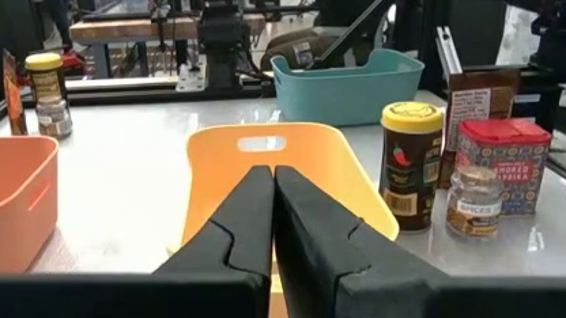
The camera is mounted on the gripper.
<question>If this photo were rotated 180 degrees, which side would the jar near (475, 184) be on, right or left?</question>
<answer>left</answer>
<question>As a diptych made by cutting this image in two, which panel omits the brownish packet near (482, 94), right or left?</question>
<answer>left</answer>
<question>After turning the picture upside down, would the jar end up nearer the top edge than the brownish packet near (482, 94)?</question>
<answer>yes</answer>
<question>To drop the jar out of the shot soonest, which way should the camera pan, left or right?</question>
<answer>left</answer>
